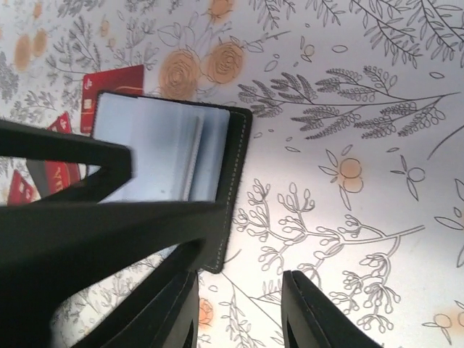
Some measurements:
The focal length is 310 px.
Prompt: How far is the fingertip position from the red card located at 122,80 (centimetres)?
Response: around 21.9cm

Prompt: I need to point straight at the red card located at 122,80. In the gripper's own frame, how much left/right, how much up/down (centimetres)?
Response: 10.2cm left, 3.4cm up

